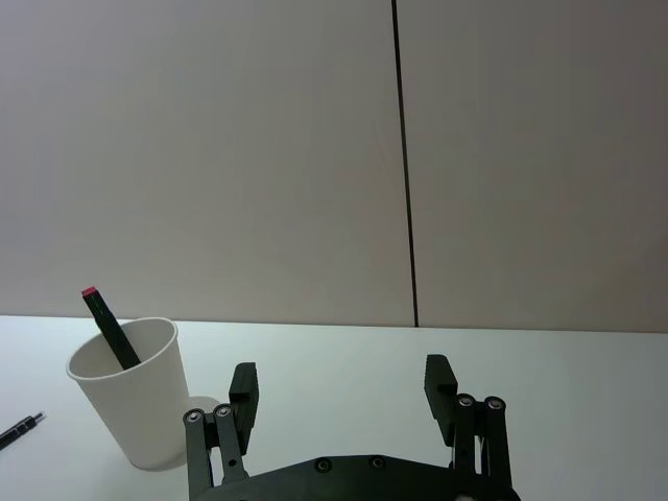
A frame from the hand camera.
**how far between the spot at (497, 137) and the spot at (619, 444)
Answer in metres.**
About 0.286 metres apart.

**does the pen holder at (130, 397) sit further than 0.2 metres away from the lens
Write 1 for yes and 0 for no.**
1

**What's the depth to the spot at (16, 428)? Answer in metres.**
I'd estimate 0.425 metres.

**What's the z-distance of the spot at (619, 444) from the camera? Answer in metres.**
I'd estimate 0.336 metres.

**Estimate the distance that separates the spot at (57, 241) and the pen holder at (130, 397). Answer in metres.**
0.391 metres

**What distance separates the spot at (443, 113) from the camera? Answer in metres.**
It's roughly 0.399 metres from the lens.

